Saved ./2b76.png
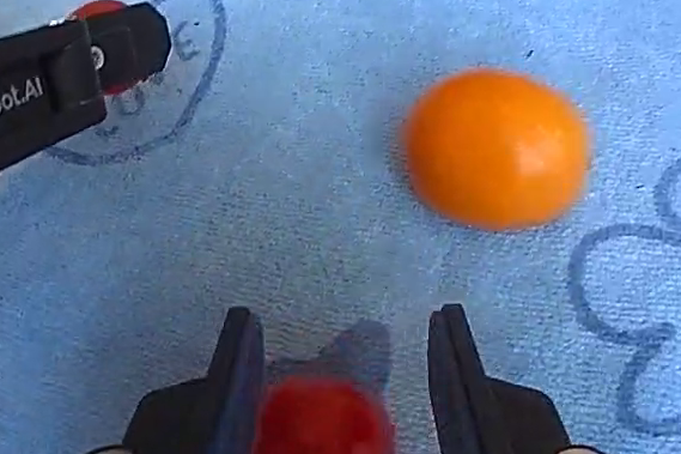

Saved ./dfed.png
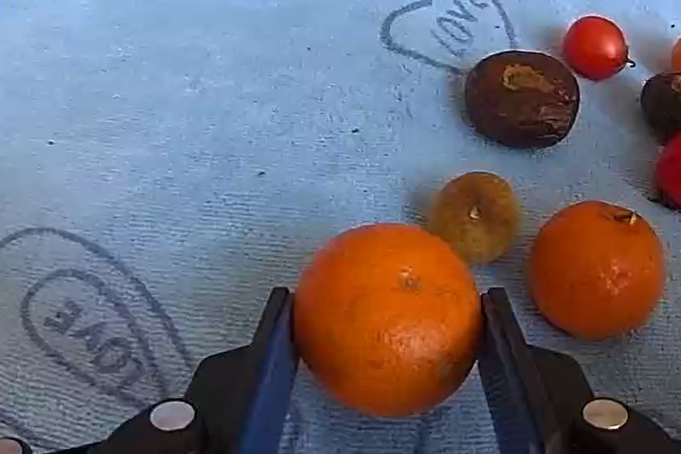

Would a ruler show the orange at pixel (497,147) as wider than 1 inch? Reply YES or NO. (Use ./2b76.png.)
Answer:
YES
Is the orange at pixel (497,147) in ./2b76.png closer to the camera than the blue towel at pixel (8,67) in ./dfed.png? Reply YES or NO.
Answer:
YES
